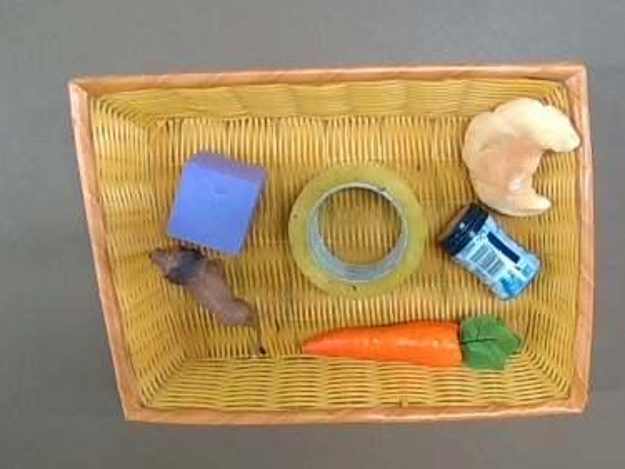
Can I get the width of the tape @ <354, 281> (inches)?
approximately 4.3 inches
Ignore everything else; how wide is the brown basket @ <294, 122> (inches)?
approximately 15.4 inches
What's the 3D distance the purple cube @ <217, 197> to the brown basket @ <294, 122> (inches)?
approximately 3.8 inches
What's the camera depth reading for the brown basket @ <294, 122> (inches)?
approximately 21.5 inches
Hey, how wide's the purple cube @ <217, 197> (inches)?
approximately 2.4 inches
